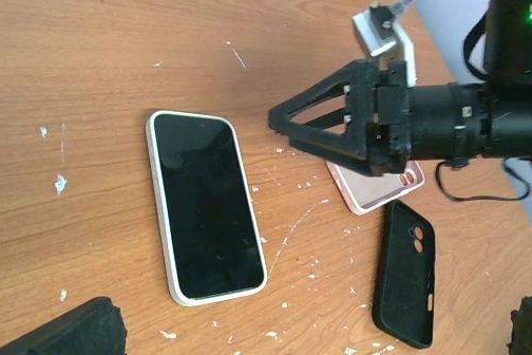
1. is the pink case seen at (376,193) closer to the camera than the phone or farther? one word please
Farther
2. To get the pink case seen at (376,193) onto the black case seen at (404,260), is the required image direction down or up?
Down
3. If the phone were picked up and set down at the black case seen at (404,260), which way would it have moved across the image: left or right?
Right
4. Toward the phone: must the pink case seen at (376,193) shift left or right in the frame?
Left
